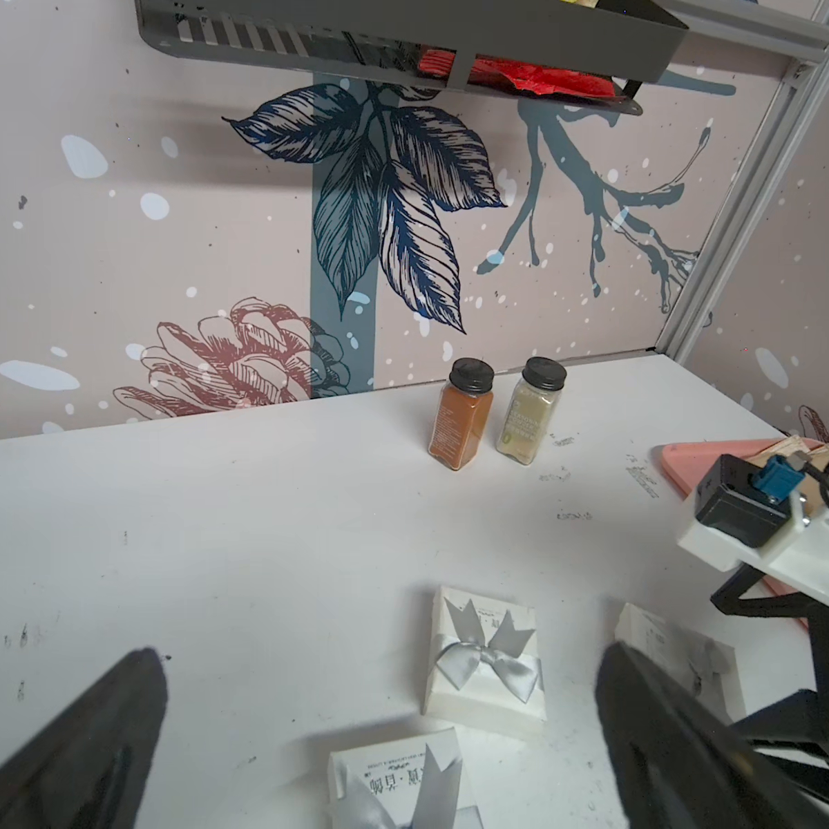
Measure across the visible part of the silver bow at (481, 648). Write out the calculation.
Physical size: about 6.6 cm
Opposite edges: (440, 640), (538, 660)
Size in pixels = sqrt((538 - 440)^2 + (660 - 640)^2) = 100 px
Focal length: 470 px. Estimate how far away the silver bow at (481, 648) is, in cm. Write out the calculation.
Depth = focal length * physical size / size in pixels = 470 * 6.6 / 100 = 31.0 cm
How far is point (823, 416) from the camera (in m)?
0.66
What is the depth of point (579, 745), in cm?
30.9
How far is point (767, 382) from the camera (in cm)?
71.5
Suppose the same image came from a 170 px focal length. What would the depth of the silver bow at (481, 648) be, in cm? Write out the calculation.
Depth = focal length * physical size / size in pixels = 170 * 6.6 / 100 = 11.2 cm
